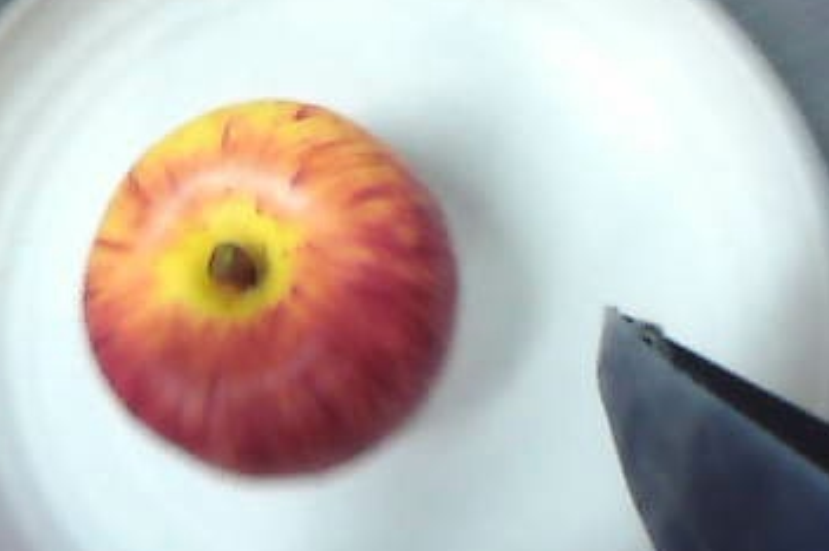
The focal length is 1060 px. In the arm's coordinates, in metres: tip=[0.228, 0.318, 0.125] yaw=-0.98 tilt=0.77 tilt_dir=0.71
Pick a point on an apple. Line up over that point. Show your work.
Apple: pixel (269, 279)
Where the gripper would land: (313, 441)
Offset right in the picture ~ -0.002 m
Offset up in the picture ~ 0.018 m
Picture right, in the arm's axes = (cos(yaw), sin(yaw)) = (cos(-0.98), sin(-0.98)) = (0.557, -0.830)
Picture up, in the arm's axes = (-sin(yaw), cos(yaw)) = (0.830, 0.557)
Move = offset right * picture right + offset up * picture up = -0.002 * (0.557, -0.830) + 0.018 * (0.830, 0.557) = (0.014, 0.012) m
Target = tip + move = (0.228, 0.318) + (0.014, 0.012) = (0.242, 0.330) m
Distance to move = sqrt(0.014**2 + 0.012**2) = 0.018 m
Lined up before the move (within 0.02 m)? 0.018 < 0.02, so yes
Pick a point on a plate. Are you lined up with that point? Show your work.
Plate: pixel (618, 111)
Where the gripper would land: (313, 441)
Offset right in the picture ~ 0.071 m
Offset up in the picture ~ 0.070 m
Picture right, in the arm's axes = (cos(yaw), sin(yaw)) = (cos(-0.98), sin(-0.98)) = (0.557, -0.830)
Picture up, in the arm's axes = (-sin(yaw), cos(yaw)) = (0.830, 0.557)
Move = offset right * picture right + offset up * picture up = 0.071 * (0.557, -0.830) + 0.070 * (0.830, 0.557) = (0.098, -0.020) m
Target = tip + move = (0.228, 0.318) + (0.098, -0.020) = (0.326, 0.298) m
Distance to move = sqrt(0.098**2 + (-0.020)**2) = 0.100 m
Lined up (within 0.02 m)? 0.100 >= 0.02, so no
